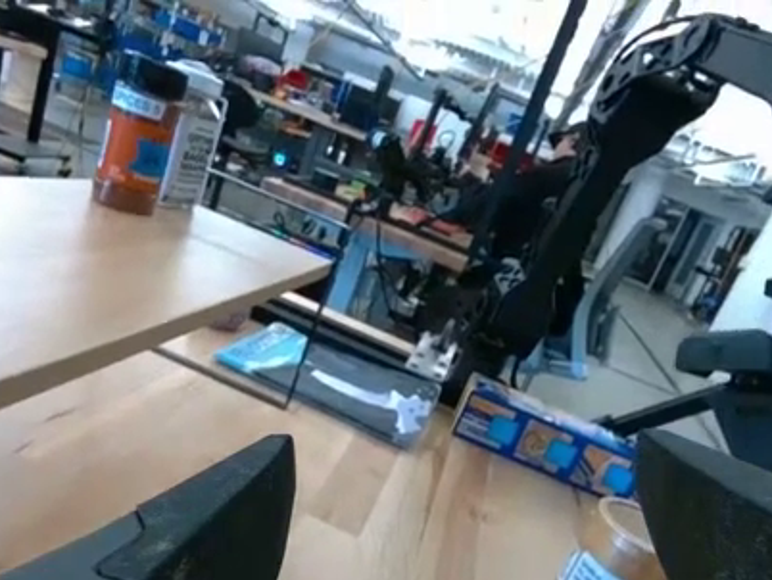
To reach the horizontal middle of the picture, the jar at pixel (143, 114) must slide right.
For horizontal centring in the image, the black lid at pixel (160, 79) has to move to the right.
